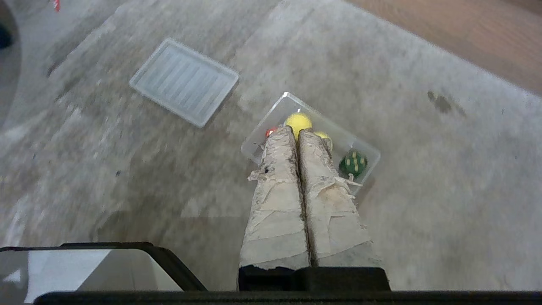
**Question:** What's the z-distance of the point at (15, 56) from the camera? Round it. Reply in plain English.
**Answer:** Approximately 83 centimeters.

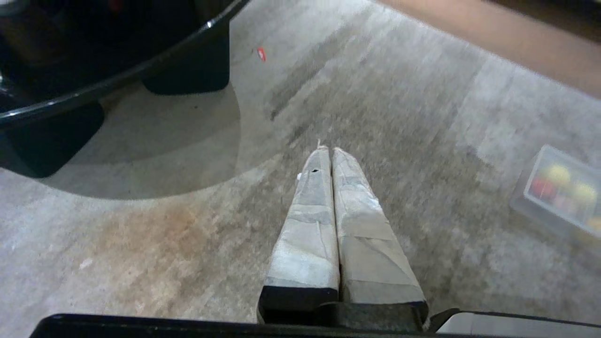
**Question:** What's the z-distance of the point at (314, 108) from the camera? Round it. Reply in plain English.
**Answer:** Approximately 91 centimeters.

